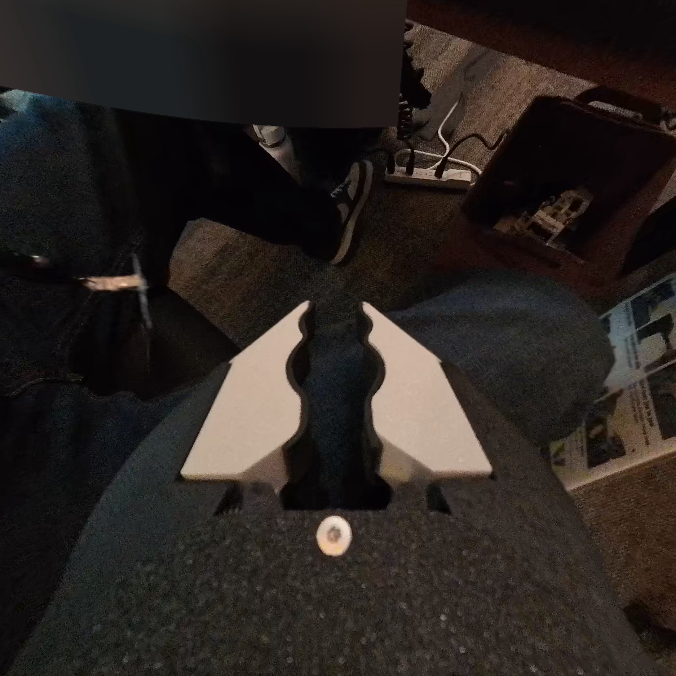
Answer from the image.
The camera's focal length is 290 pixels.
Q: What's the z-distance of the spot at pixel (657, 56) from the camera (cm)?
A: 12.3cm
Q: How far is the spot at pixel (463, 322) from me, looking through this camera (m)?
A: 0.163m
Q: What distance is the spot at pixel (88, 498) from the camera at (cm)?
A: 13.7cm
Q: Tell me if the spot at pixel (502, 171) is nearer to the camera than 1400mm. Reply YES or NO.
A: YES
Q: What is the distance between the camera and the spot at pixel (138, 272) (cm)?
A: 26.1cm
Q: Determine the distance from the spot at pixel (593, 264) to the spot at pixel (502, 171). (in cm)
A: 38.4cm
